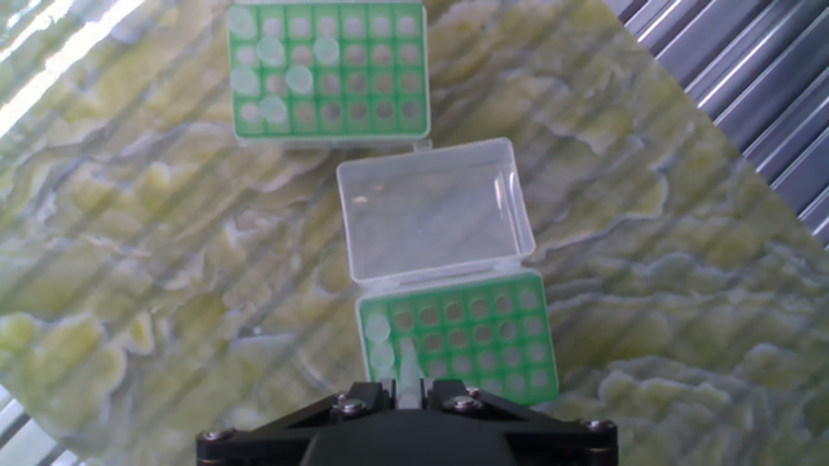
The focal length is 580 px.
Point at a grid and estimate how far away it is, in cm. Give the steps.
Pixel: (476, 328)
Edges: (367, 364), (549, 334)
Size in the image = √((549 - 367)² + (364 - 334)²) = 184 px
Actual size ≈ 12.1 cm
Distance from the camera = focal length · actual size / size in the image = 580 · 12.1 / 184 = 38.1 cm
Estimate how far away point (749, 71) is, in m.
0.53
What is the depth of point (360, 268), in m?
0.51
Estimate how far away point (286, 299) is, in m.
0.51
